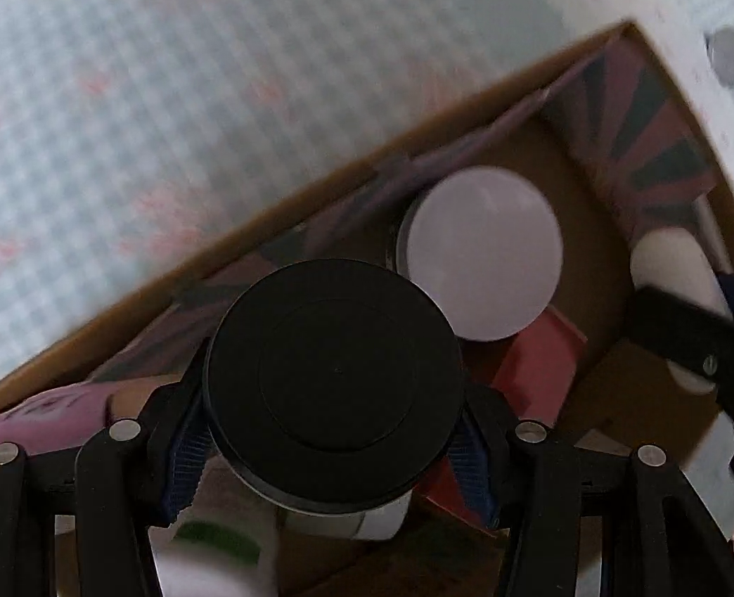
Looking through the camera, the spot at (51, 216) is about 0.162 meters away.
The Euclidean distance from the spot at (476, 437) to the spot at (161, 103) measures 0.187 meters.
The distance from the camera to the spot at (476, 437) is 0.086 meters.
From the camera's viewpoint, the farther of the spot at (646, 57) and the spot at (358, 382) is the spot at (646, 57).
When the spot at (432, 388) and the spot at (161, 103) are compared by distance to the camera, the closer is the spot at (432, 388).
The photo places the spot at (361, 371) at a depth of 0.089 meters.
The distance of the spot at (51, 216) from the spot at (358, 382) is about 0.173 meters.
